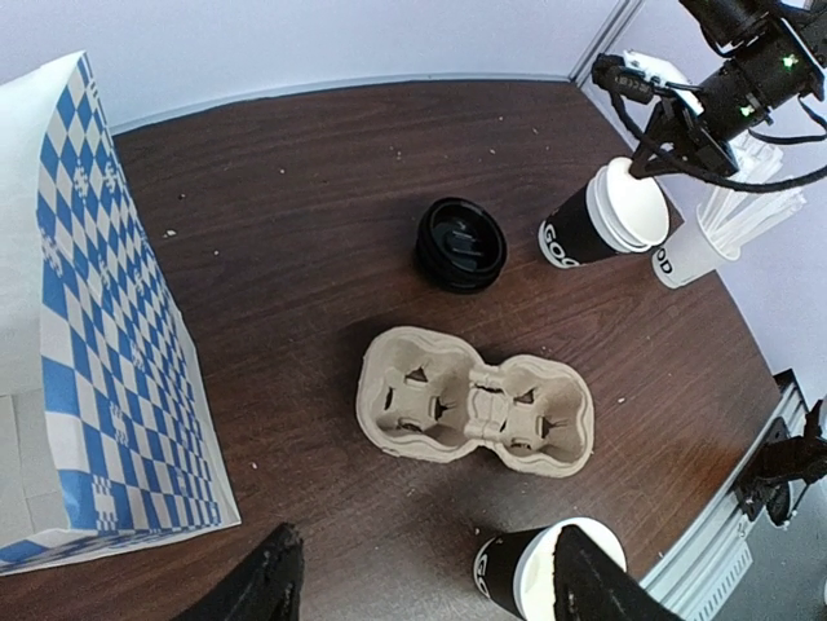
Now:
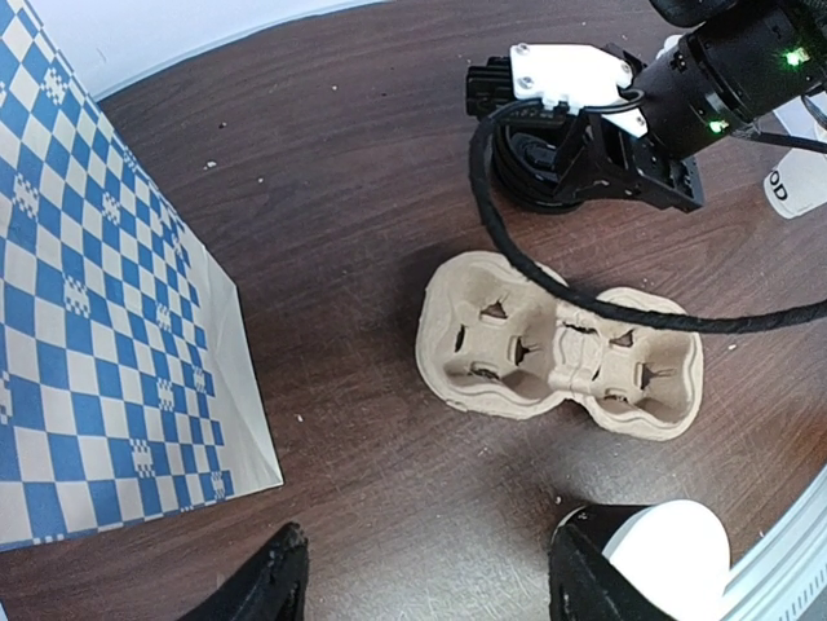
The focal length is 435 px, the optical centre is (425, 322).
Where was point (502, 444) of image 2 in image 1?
[426, 485]
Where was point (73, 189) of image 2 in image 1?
[122, 266]
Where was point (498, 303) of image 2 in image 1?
[420, 369]
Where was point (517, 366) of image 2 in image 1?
[436, 421]
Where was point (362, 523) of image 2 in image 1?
[311, 555]
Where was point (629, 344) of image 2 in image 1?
[531, 401]
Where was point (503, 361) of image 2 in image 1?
[424, 417]
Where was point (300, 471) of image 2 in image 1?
[256, 512]
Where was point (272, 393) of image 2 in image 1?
[229, 444]
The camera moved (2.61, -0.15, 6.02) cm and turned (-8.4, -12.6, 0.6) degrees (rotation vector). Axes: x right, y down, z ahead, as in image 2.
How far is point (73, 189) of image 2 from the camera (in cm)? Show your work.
Same point in image 1: (122, 266)
Lens distortion: too large to triangulate
Estimated depth ≈ 10.6 cm
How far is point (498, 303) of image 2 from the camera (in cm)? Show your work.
Same point in image 1: (420, 369)
Lens distortion: small
Corrected for the turn = (420, 369) rotated by (8.4, 12.6, -0.6) degrees = (517, 305)
Parallax in x = 517 − 498 = 19 px
Pixels from centre = 517 − 425 = 92 px
Depth = (focal length × move right − pixels from centre × move ahead) ÷ parallax = (435 × 2.61 − 92 × 6.02) ÷ 19 = (1135.35 − 553.84) ÷ 19 = 581.51 ÷ 19 = 30.6 cm
